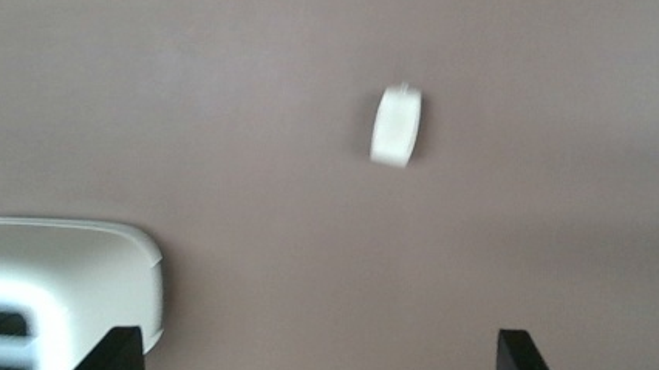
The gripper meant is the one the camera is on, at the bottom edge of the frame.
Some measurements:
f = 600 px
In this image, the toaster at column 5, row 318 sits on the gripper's left.
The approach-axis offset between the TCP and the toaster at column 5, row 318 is 28.9 cm.
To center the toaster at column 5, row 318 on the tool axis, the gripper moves 26.3 cm to the left and 10.3 cm down.
